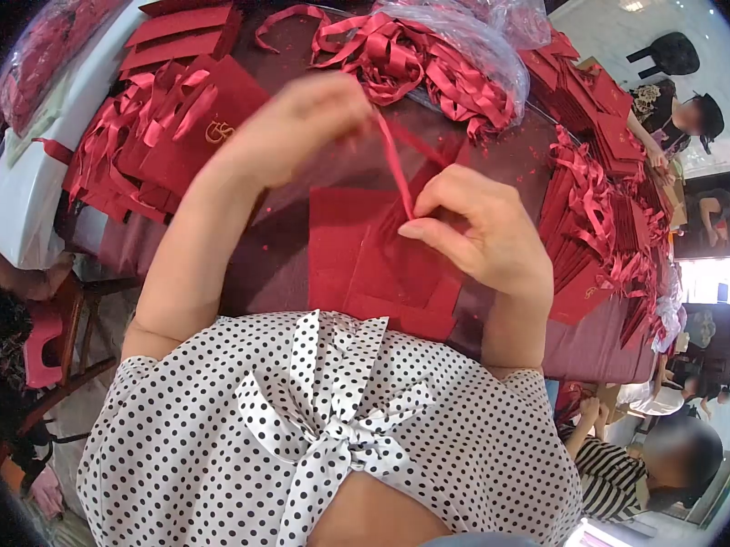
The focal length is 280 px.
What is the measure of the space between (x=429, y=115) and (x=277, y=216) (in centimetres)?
26.4

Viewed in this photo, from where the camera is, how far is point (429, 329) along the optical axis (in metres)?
0.323

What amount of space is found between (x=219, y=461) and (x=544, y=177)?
1.979 feet

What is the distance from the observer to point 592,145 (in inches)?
18.76

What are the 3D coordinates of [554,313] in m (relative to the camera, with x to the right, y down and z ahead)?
(0.337, 0.073, 0.412)

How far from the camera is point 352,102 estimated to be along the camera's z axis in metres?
0.176

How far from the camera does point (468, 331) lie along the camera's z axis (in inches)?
14.53

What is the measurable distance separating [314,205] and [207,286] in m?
0.144

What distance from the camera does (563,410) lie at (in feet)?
2.391

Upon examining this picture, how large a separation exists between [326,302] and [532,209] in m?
0.376

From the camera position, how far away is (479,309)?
36.7cm

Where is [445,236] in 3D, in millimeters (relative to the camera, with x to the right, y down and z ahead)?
(57, -26, 192)

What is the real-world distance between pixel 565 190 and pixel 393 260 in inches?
12.96

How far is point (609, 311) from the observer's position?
1.660 feet

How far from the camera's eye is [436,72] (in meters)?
0.315

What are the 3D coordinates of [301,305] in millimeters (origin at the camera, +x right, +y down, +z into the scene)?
(-70, 35, 301)

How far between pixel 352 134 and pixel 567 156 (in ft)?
1.361

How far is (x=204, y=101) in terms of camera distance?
180mm
